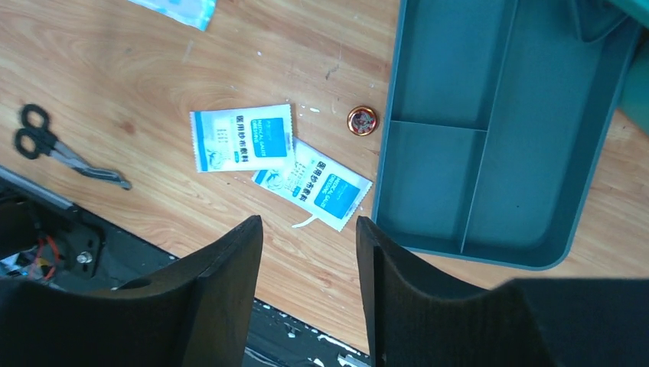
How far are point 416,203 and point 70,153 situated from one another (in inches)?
14.57

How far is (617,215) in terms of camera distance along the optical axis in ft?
0.88

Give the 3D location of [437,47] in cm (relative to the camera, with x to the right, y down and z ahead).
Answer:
(9.2, -10.8, 26.1)

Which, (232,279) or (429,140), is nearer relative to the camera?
(232,279)

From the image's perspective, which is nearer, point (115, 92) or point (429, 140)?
point (429, 140)

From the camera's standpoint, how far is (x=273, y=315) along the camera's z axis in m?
0.36

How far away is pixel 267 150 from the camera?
30.6 centimetres

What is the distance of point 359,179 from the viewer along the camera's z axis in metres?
0.30

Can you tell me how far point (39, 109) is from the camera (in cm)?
35.2

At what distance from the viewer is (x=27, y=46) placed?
0.34 m

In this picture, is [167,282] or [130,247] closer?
[167,282]

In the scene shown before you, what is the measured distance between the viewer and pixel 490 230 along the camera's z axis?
0.29 m

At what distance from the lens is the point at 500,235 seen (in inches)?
11.35

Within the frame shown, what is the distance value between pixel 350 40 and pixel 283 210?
168 millimetres

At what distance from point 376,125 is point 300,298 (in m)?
0.20

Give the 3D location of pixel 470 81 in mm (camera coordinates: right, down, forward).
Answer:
(119, -81, 263)

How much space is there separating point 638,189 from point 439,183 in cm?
15.3

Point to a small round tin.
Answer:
(362, 119)
